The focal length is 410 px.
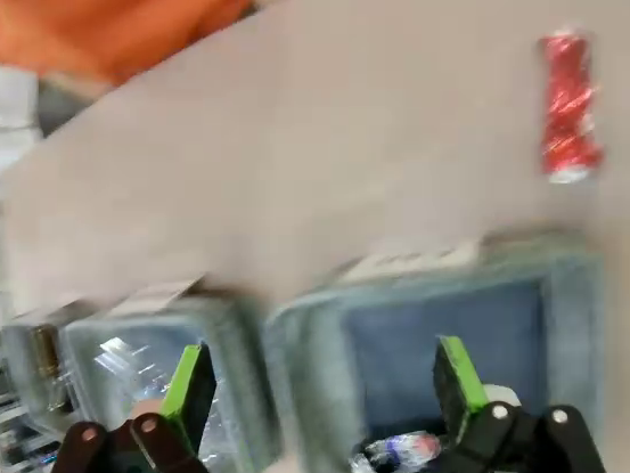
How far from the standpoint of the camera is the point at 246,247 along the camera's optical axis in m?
0.471

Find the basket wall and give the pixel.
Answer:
(436, 293)

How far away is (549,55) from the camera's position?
0.885 feet

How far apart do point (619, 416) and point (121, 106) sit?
75.5 cm

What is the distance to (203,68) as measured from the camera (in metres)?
0.480

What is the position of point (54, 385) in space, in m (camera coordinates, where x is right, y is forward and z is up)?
(-0.507, 0.647, -0.288)

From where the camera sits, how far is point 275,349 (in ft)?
1.187

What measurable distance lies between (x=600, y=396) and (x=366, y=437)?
25.3 cm

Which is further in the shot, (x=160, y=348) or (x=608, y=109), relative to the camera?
(x=160, y=348)

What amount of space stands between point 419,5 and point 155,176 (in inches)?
15.57

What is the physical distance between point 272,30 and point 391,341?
1.198ft

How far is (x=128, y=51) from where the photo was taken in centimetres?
44.6

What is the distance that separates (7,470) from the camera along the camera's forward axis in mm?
1542

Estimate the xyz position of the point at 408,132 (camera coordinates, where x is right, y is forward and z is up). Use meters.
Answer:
(0.089, 0.377, 0.099)

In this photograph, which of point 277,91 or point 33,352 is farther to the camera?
point 33,352

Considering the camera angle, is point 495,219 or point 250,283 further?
point 250,283

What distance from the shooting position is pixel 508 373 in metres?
0.343

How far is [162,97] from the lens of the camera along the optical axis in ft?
1.694
